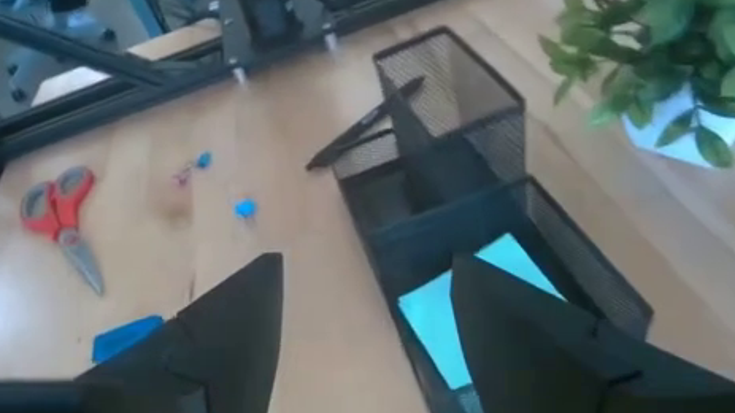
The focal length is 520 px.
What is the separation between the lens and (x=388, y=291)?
31.3 centimetres

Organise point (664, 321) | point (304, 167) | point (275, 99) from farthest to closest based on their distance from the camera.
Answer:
point (275, 99) → point (304, 167) → point (664, 321)

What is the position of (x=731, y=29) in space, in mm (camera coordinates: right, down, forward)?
(169, -83, 251)

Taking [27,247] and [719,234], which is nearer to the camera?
[719,234]

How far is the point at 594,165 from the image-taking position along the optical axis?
363mm

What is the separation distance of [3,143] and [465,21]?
53.4cm

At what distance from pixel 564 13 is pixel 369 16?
280mm

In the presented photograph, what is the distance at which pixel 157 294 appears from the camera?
14.50 inches

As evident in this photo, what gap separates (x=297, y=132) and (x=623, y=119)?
0.861 feet

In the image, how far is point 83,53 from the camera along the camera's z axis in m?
0.51

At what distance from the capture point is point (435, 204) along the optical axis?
338 mm

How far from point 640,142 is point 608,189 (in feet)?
0.15

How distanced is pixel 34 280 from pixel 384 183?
0.30 metres

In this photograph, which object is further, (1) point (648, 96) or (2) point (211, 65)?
(2) point (211, 65)

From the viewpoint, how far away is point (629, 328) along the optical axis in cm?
23.5

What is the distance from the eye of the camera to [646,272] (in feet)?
0.98

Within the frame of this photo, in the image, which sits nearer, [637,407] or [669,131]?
[637,407]

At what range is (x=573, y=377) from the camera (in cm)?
6.7

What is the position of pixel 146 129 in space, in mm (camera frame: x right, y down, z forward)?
(-238, -83, 535)

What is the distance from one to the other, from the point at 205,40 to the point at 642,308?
0.55 m

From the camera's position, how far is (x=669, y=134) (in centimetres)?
29.1

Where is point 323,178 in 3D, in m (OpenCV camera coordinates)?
(-0.037, -0.023, 0.416)

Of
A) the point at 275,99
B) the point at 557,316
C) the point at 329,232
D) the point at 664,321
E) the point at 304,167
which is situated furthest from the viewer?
the point at 275,99
